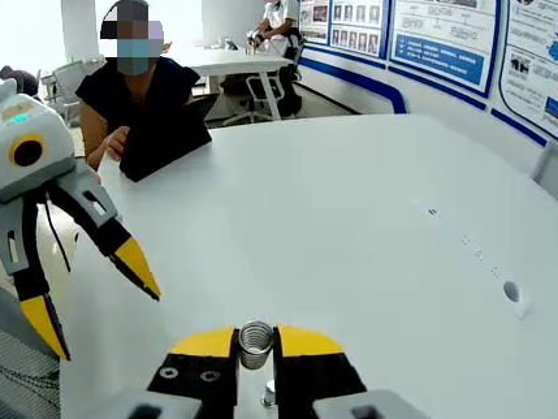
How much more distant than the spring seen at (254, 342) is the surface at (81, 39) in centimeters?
The surface at (81, 39) is farther by 268.2 cm.
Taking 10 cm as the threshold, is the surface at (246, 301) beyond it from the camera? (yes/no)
yes
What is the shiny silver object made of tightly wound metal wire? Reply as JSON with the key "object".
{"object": "spring"}
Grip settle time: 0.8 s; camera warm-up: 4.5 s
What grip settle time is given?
0.8 s
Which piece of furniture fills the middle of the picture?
a white table
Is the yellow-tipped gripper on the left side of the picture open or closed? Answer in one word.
Open
